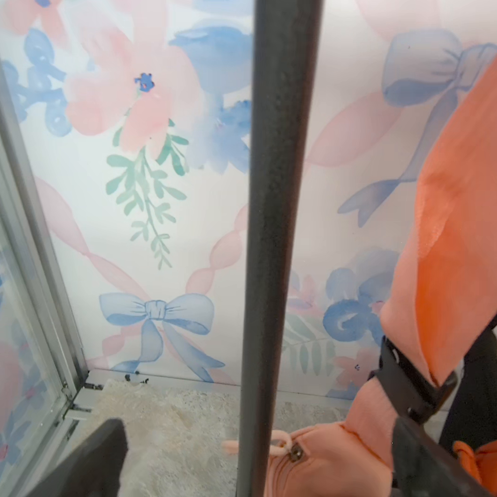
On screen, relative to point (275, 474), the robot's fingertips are higher.
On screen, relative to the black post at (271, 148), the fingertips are lower.
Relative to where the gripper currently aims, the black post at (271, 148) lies 0 cm to the right and 7 cm up.
